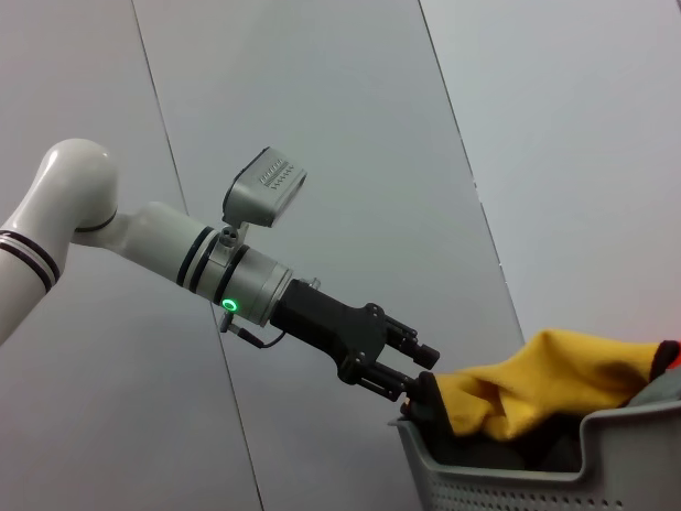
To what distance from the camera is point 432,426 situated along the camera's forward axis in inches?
22.11

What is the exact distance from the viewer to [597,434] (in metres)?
0.374

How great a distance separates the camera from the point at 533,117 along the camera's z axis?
79.3 cm

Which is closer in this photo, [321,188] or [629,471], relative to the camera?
[629,471]

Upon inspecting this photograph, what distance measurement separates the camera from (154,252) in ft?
1.781

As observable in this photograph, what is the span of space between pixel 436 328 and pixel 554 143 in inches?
10.83

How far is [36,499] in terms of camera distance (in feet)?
2.197

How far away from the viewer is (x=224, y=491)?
28.94 inches

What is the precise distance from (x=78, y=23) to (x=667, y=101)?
0.630 m

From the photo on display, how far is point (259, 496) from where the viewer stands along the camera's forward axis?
747 millimetres

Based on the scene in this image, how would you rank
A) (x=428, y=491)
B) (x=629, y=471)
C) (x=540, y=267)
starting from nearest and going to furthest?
(x=629, y=471) < (x=428, y=491) < (x=540, y=267)

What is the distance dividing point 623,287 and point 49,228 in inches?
22.15

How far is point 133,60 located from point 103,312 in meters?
0.296

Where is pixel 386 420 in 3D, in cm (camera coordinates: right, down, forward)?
(5.6, 20.3, 82.1)

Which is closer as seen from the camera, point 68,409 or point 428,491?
point 428,491

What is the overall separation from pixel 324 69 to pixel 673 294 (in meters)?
0.500

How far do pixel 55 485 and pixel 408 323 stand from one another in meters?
0.439

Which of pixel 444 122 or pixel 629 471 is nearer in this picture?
pixel 629 471

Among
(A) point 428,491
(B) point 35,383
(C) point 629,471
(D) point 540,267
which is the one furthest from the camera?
(D) point 540,267

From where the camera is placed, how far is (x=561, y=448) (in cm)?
42.4

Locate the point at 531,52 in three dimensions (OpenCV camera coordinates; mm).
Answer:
(220, -234, 773)

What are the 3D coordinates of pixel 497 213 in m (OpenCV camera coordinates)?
(0.211, -0.057, 0.896)

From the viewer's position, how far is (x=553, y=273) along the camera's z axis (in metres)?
0.819
